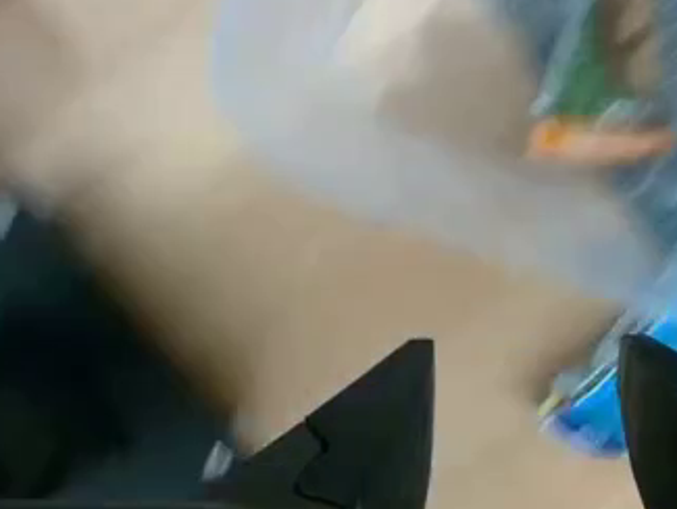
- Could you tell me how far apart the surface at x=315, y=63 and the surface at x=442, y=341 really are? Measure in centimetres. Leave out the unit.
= 10.5
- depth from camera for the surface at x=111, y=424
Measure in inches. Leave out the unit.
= 9.4
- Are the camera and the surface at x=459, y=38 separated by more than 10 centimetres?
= yes
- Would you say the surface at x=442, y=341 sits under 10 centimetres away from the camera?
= no
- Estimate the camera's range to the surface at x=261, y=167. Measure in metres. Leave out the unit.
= 0.231
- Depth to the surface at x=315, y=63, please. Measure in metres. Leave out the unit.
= 0.220
